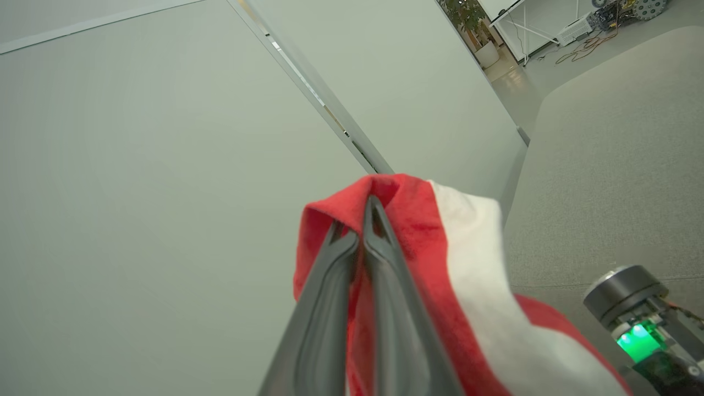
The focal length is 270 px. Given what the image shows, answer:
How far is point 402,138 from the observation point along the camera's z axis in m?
0.85

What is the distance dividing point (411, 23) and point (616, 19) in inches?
109.37

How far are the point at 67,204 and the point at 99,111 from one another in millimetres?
164

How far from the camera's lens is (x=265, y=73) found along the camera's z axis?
0.63m

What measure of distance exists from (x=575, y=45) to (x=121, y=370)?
13.313 ft

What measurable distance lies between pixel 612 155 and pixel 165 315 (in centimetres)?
93.7

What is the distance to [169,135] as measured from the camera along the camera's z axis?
1.584ft

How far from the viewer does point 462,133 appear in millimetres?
1058

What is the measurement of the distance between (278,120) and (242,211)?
22.9cm

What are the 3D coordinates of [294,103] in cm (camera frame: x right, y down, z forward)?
(-14.4, -20.7, 65.5)

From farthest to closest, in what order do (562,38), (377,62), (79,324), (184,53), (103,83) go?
(562,38)
(377,62)
(184,53)
(103,83)
(79,324)

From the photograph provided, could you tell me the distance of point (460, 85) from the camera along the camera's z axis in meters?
1.14

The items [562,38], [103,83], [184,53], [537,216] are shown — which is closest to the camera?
[103,83]

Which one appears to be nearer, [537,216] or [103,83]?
[103,83]

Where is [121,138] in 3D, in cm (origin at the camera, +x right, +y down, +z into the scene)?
(-39.5, -8.4, 43.9)

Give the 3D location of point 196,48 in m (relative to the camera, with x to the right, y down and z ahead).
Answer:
(-0.334, -0.296, 0.555)

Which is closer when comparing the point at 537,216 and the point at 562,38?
the point at 537,216

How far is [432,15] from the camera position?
3.734 ft

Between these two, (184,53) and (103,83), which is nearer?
(103,83)

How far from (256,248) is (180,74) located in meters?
0.38

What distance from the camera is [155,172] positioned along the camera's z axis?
0.46 meters

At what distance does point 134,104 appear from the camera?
463 millimetres

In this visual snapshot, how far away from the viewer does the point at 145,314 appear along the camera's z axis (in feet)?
1.31
